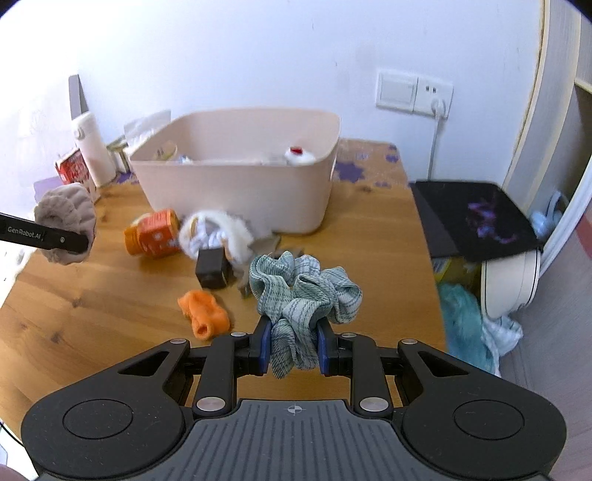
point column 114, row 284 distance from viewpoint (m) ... 0.333
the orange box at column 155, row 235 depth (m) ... 0.333
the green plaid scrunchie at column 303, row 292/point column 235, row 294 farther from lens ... point column 235, row 294
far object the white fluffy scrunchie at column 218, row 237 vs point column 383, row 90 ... point column 383, row 90
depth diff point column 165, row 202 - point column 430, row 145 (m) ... -0.195
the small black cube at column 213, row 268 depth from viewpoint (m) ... 0.304
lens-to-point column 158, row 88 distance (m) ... 0.529
